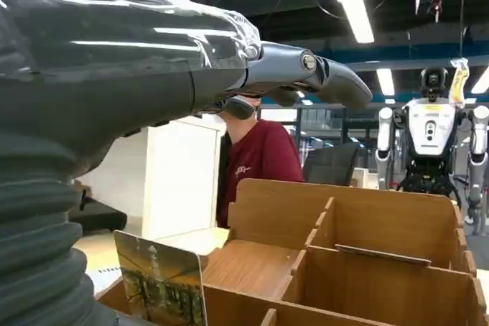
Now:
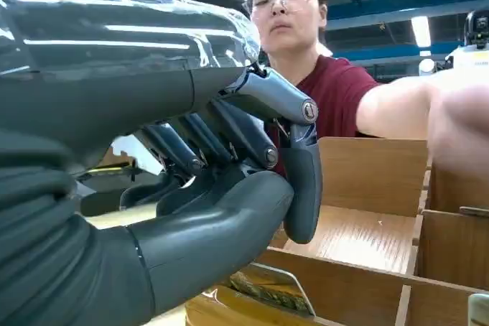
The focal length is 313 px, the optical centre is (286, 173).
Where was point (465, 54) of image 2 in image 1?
[419, 105]
